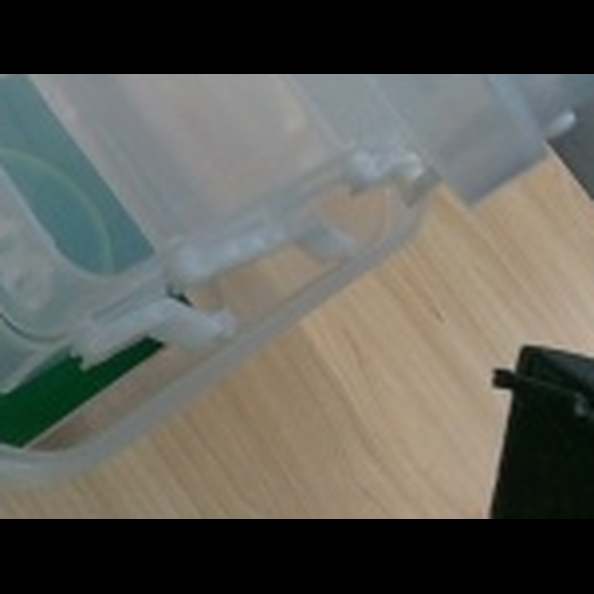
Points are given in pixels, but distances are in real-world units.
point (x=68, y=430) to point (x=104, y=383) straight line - 14 millimetres
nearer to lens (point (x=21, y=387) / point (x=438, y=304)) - point (x=21, y=387)
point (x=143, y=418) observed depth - 188 millimetres
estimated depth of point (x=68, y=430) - 198 millimetres
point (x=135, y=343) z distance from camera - 208 millimetres
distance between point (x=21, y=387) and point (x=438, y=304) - 276 millimetres
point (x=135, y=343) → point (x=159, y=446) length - 103 millimetres
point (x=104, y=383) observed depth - 201 millimetres
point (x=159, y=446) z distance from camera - 302 millimetres
